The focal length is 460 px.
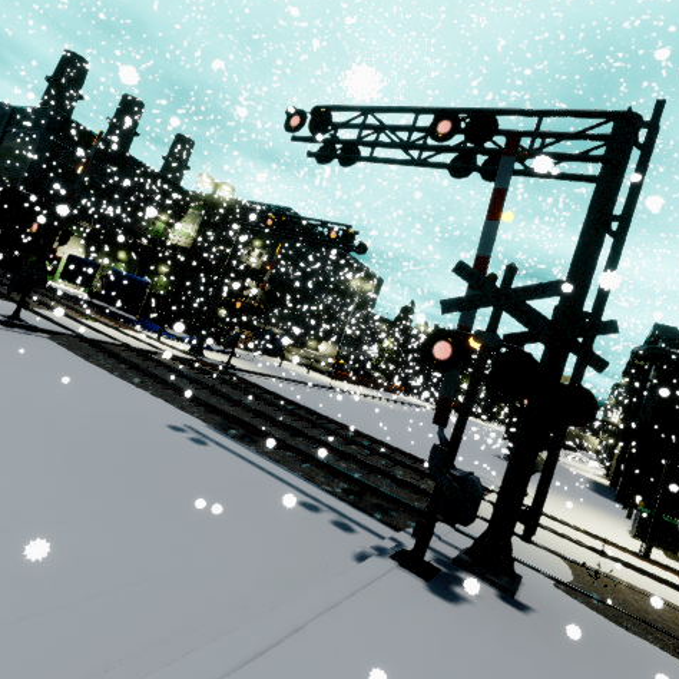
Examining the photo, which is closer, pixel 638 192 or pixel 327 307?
pixel 638 192

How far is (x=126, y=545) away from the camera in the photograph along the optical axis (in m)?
5.76

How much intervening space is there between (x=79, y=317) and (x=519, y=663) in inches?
1001

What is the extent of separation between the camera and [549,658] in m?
6.13

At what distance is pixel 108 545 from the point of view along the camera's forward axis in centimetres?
562

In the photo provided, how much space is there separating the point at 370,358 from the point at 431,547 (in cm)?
4887

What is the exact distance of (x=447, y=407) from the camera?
7.69m

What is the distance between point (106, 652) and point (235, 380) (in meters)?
18.5

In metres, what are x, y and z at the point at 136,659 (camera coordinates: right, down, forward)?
(-1.70, 2.68, 4.02)

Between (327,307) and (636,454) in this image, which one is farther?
(327,307)

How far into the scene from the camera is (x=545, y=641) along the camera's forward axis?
657 centimetres

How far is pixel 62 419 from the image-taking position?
925 centimetres

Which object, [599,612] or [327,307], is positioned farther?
[327,307]

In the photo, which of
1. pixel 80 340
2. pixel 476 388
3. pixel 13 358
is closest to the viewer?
pixel 476 388

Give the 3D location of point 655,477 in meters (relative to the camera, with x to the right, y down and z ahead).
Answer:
(18.12, 7.83, 26.62)

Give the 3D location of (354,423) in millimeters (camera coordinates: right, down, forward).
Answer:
(760, 4066, 22932)

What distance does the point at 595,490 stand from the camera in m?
28.7

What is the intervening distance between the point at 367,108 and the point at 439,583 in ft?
33.5

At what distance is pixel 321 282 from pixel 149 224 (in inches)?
814

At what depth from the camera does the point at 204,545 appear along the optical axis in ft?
21.1

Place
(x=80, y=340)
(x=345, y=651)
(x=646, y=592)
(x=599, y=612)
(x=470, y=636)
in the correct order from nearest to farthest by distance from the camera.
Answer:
(x=345, y=651), (x=470, y=636), (x=599, y=612), (x=646, y=592), (x=80, y=340)

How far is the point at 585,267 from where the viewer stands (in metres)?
8.32

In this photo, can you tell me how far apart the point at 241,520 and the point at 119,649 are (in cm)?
341
